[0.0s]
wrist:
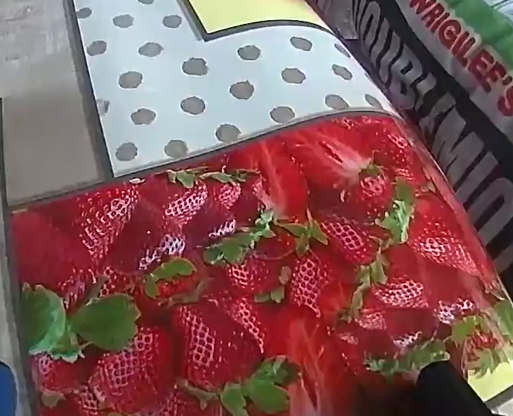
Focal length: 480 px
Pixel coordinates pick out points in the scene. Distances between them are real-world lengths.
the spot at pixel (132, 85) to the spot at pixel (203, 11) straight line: 5 cm
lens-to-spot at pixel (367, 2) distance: 46 cm
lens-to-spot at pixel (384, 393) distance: 11 cm
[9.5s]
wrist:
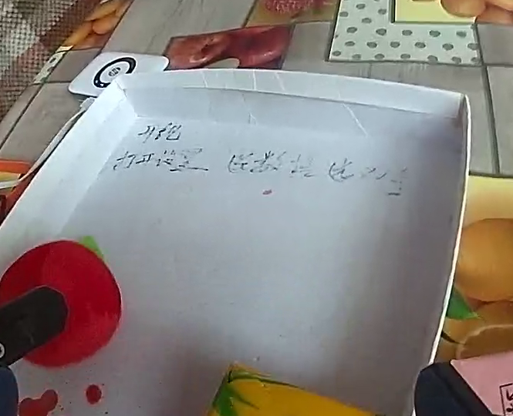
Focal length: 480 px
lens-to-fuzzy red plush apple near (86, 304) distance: 22 cm
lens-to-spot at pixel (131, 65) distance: 40 cm
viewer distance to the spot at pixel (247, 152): 31 cm
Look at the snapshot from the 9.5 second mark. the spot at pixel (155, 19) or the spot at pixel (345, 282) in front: The spot at pixel (345, 282)
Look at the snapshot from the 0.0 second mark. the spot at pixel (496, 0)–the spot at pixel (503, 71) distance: 7 cm
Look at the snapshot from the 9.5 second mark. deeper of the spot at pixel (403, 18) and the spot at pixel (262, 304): The spot at pixel (403, 18)
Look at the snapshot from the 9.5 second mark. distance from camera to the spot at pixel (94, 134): 33 cm
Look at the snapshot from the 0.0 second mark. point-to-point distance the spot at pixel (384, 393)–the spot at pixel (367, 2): 44 cm
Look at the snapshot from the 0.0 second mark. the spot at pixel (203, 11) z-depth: 19 cm
